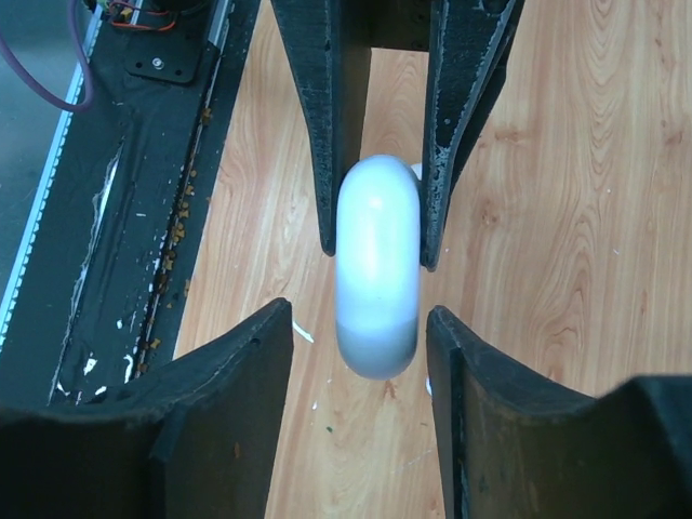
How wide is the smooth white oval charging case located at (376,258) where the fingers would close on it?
2.3 cm
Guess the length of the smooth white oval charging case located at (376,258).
6.2 cm
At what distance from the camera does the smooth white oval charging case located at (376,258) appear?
12.4 cm
